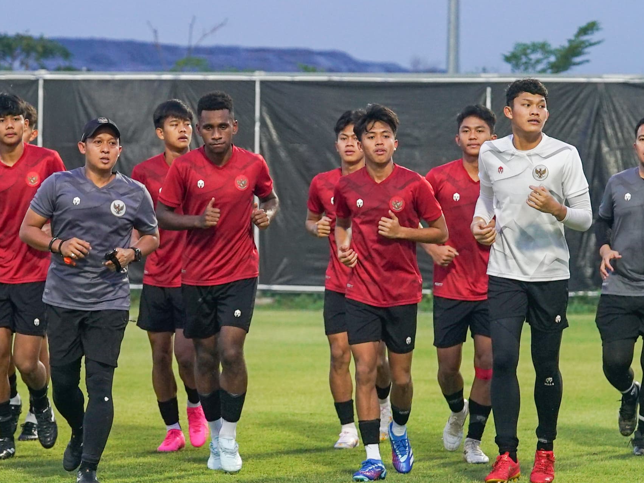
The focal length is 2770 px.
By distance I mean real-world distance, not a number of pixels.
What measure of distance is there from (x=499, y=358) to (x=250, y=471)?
1652mm

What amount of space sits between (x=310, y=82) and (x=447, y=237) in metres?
22.6

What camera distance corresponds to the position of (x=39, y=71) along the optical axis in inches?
1577

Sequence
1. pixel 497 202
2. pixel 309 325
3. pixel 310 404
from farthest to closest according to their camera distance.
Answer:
pixel 309 325
pixel 310 404
pixel 497 202

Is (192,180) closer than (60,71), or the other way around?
(192,180)

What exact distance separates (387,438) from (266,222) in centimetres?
247

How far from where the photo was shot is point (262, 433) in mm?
18819

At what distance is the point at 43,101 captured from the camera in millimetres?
39645

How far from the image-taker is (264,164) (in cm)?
1628

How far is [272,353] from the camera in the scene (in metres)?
29.1

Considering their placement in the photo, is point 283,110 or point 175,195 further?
point 283,110

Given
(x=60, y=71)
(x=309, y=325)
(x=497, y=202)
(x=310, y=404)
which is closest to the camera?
(x=497, y=202)

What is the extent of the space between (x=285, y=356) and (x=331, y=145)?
1057 centimetres

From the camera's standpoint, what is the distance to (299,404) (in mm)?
21758

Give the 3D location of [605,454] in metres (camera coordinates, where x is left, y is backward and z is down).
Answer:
(-1.76, -17.28, 1.33)

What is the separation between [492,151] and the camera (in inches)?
612

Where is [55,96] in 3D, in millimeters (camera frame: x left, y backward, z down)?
(3798, -39584, -2071)

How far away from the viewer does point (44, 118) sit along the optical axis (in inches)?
1562

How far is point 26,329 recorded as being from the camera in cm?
1699

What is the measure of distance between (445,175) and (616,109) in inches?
820

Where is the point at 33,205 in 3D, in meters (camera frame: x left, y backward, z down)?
(1.57, -15.06, -0.20)

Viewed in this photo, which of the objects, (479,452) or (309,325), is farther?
(309,325)

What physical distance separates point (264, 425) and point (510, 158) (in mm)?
4744
